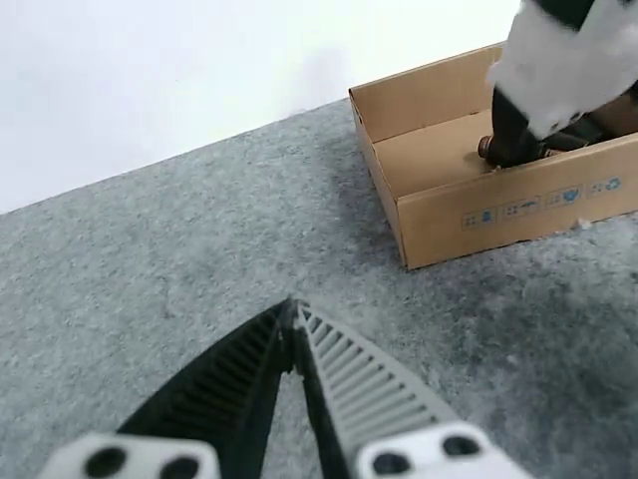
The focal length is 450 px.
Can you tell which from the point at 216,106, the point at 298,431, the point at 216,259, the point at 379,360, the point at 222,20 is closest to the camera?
the point at 379,360

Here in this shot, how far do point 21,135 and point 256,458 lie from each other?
433 mm

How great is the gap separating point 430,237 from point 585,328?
8.3cm

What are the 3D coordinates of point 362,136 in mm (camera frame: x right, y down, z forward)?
(30, -74, 321)

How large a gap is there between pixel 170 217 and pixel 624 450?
32.4 cm

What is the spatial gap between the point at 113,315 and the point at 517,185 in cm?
25.7

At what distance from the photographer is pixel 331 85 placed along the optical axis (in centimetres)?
43.3

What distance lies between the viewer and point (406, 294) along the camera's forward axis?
0.808ft

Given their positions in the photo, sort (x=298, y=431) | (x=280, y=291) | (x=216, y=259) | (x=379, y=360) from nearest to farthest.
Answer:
(x=379, y=360), (x=298, y=431), (x=280, y=291), (x=216, y=259)

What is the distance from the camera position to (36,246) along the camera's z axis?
386 mm

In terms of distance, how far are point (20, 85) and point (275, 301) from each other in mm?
310

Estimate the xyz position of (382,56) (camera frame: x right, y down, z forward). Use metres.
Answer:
(0.058, -0.173, 0.425)

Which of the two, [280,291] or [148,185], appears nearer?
[280,291]

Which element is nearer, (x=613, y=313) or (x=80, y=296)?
(x=613, y=313)

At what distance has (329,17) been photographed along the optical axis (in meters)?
0.396

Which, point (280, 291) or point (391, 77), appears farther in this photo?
point (391, 77)

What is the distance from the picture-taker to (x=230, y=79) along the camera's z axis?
0.414m

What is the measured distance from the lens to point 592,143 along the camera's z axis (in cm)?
27.4

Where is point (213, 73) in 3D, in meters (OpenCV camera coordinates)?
(-0.096, -0.150, 0.408)

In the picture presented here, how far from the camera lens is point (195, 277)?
30.3cm

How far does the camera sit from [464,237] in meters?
0.243

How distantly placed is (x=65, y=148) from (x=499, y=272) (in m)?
0.397

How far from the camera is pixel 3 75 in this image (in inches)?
14.90
